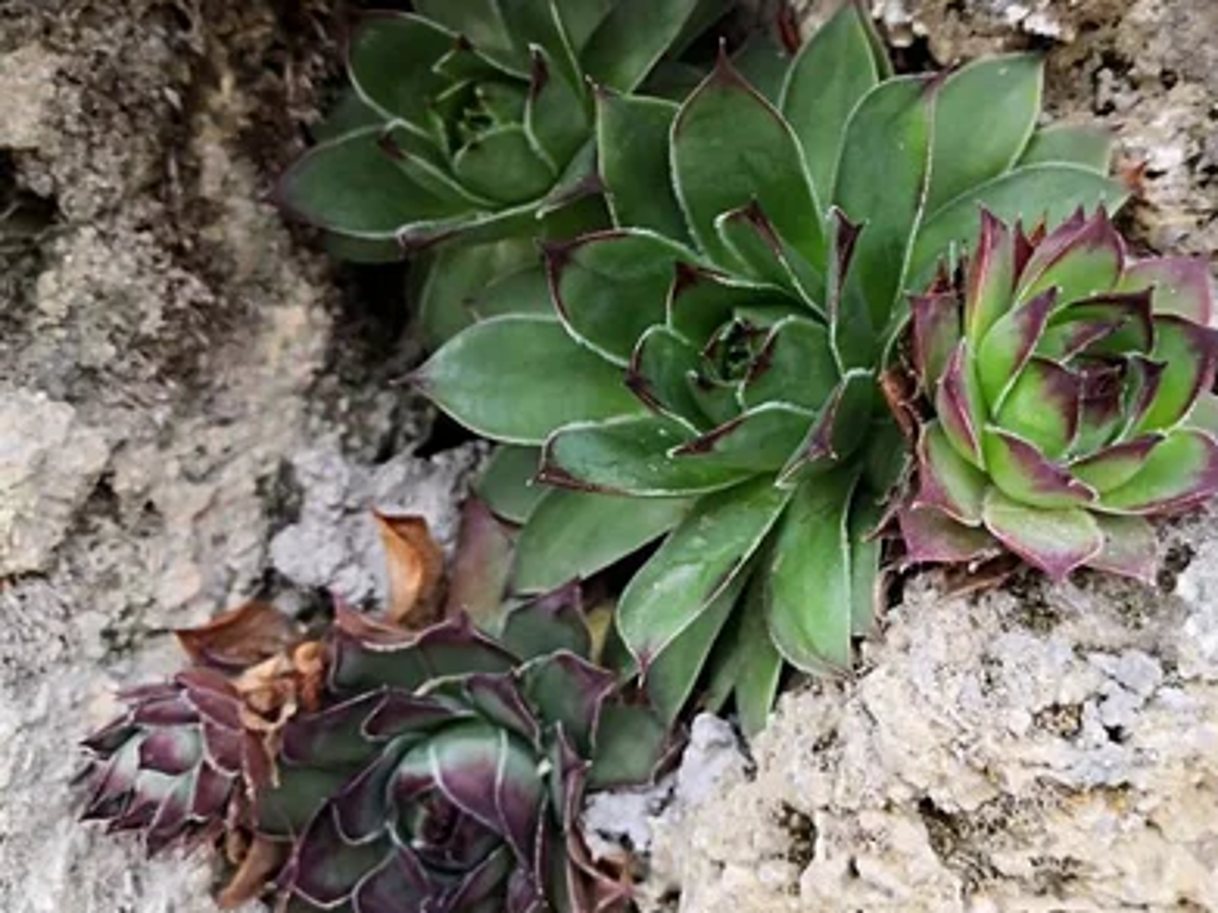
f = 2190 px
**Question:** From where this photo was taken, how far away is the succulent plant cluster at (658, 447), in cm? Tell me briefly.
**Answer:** In camera coordinates, the succulent plant cluster at (658, 447) has a depth of 33.2 cm.

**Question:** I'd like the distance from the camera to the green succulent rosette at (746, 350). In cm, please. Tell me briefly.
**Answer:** Measured from the camera, the green succulent rosette at (746, 350) is 33.0 cm away.

